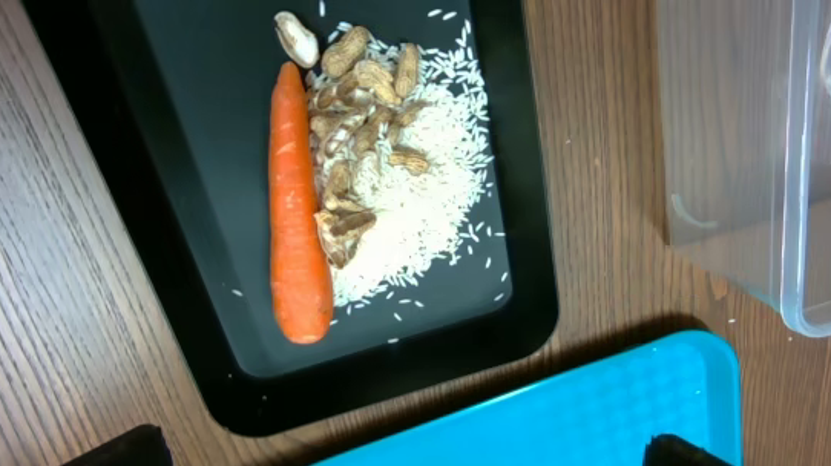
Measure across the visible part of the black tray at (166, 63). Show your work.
Real size ≈ 19.4 cm
Edge pixels: (125, 220), (540, 167)
Apparent size = √((540 − 125)² + (220 − 167)²) = 418 px
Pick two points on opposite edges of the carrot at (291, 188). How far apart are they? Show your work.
Real size ≈ 12.9 cm
Edge pixels: (280, 73), (307, 342)
Apparent size = √((307 − 280)² + (342 − 73)²) = 270 px
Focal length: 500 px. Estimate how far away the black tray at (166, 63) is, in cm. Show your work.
Depth = focal length × real size / apparent size = 500 × 19.4 / 418 = 23.2 cm
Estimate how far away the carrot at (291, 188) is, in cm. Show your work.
Depth = focal length × real size / apparent size = 500 × 12.9 / 270 = 23.9 cm
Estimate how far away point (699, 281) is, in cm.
32.9
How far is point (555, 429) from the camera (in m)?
0.35
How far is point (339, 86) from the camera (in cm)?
23.0
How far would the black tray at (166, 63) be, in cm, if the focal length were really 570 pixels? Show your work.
Depth = focal length × real size / apparent size = 570 × 19.4 / 418 = 26.5 cm
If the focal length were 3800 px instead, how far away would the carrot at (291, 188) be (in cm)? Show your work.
Depth = focal length × real size / apparent size = 3800 × 12.9 / 270 = 181.6 cm
